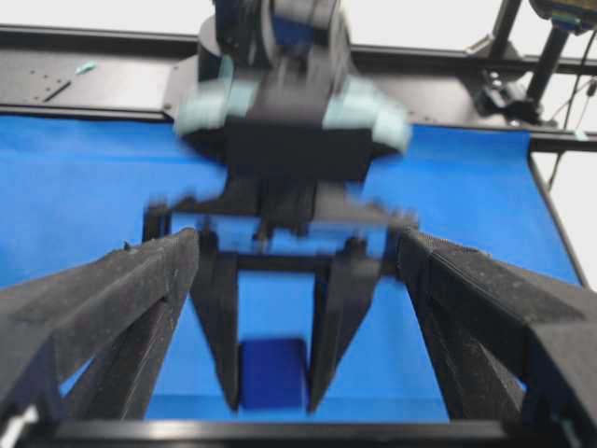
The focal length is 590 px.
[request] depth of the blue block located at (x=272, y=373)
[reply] 11.1 in
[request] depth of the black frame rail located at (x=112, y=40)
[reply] 29.6 in
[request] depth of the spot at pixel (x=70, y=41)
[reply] 29.6 in
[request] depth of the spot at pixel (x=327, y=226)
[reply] 10.4 in
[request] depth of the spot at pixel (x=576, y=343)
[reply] 3.5 in
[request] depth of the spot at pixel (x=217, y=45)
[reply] 23.6 in
